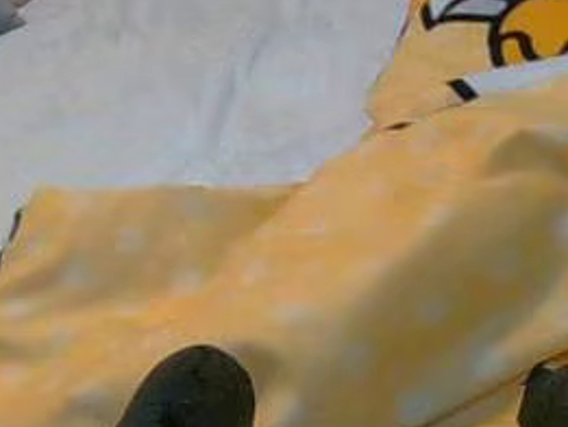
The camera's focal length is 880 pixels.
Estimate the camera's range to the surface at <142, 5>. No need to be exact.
1026 mm.
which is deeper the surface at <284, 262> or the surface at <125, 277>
The surface at <125, 277>.
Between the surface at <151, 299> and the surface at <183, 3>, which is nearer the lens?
The surface at <151, 299>.
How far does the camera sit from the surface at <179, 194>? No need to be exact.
367 mm.
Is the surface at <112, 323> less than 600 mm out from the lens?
Yes.
